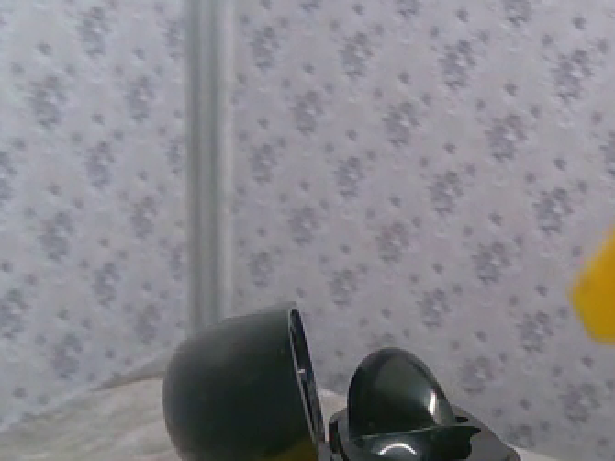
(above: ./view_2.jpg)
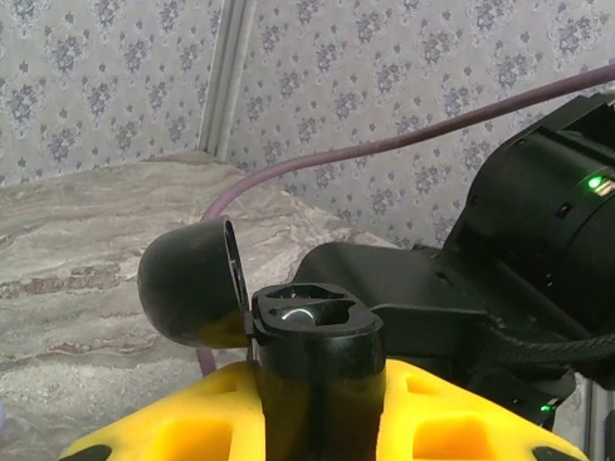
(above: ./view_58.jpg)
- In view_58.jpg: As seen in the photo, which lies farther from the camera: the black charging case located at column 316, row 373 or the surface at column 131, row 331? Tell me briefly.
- The surface at column 131, row 331 is the more distant one.
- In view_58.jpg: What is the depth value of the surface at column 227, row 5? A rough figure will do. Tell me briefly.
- The surface at column 227, row 5 sits about 85 centimeters away.
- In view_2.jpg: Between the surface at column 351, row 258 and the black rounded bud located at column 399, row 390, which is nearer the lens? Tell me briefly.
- the black rounded bud located at column 399, row 390
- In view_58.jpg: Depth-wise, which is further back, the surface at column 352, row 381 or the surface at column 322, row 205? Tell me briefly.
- The surface at column 322, row 205 is the farther one.
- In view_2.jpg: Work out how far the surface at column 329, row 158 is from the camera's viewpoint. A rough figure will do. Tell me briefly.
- Roughly 82 centimeters.
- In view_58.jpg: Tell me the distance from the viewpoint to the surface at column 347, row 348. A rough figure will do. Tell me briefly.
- 7 centimeters from the camera.
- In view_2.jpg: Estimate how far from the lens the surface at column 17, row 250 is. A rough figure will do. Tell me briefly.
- Its depth is about 72 centimeters.
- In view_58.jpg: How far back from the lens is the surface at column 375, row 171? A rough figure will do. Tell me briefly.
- The surface at column 375, row 171 sits about 83 centimeters away.
